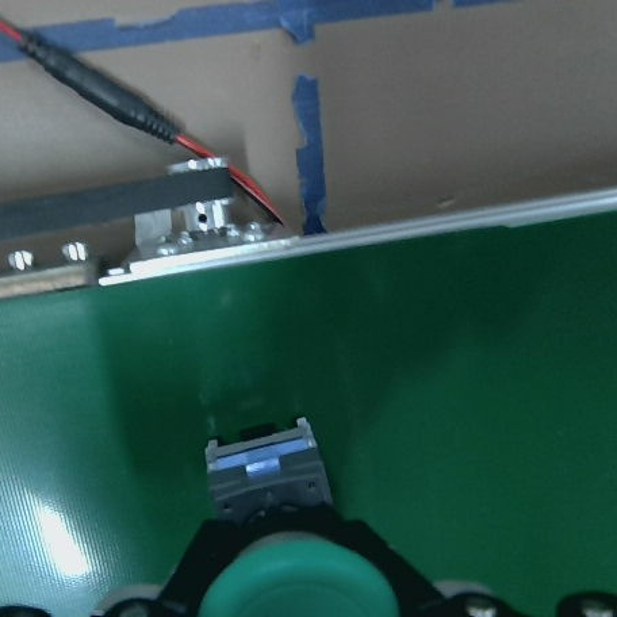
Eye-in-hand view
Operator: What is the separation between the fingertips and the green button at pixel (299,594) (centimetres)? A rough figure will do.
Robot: 4 centimetres
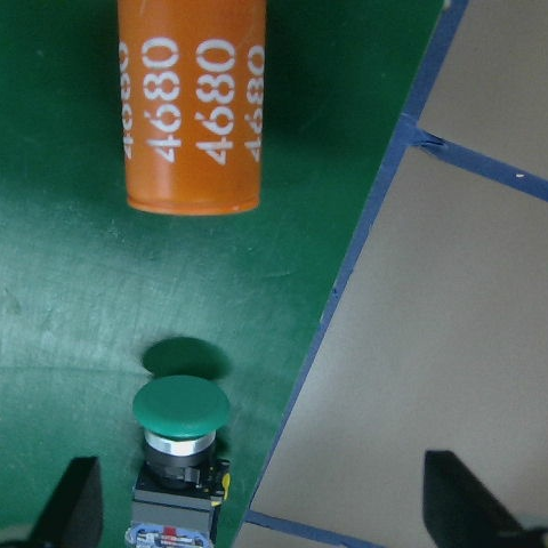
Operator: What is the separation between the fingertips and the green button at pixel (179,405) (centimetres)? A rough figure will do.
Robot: 6 centimetres
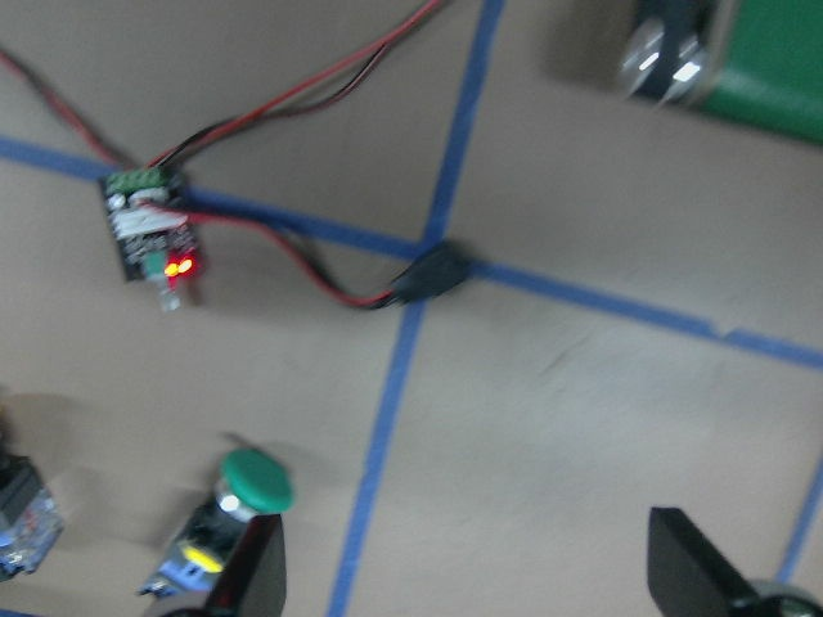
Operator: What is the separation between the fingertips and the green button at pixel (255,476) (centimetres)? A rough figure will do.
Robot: 15 centimetres
